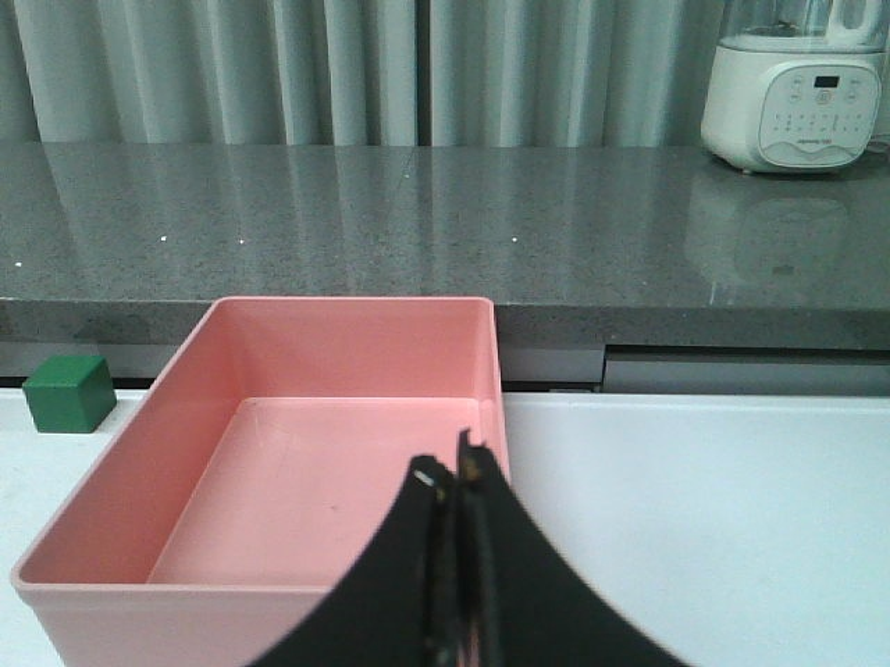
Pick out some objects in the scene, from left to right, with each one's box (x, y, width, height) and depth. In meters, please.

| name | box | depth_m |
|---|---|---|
| gray curtain | [0, 0, 723, 146] | 1.122 |
| pink plastic bin | [13, 297, 495, 370] | 0.556 |
| green box | [22, 356, 95, 78] | 0.571 |
| white blender | [701, 0, 189, 172] | 0.884 |

